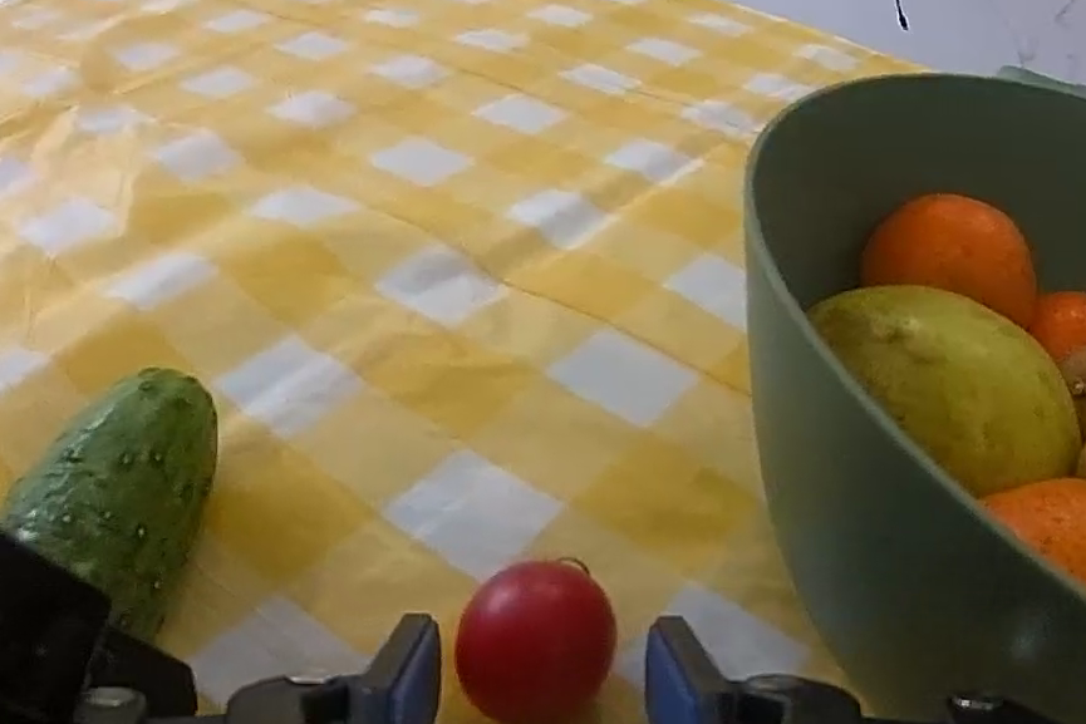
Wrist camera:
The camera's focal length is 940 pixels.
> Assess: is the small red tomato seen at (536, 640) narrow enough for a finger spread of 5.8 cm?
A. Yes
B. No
A. Yes
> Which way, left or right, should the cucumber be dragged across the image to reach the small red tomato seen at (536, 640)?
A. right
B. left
A. right
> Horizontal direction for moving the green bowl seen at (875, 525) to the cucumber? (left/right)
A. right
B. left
B. left
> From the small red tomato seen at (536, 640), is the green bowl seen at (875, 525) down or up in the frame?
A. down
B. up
B. up
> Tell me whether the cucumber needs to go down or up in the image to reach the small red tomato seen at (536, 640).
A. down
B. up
A. down
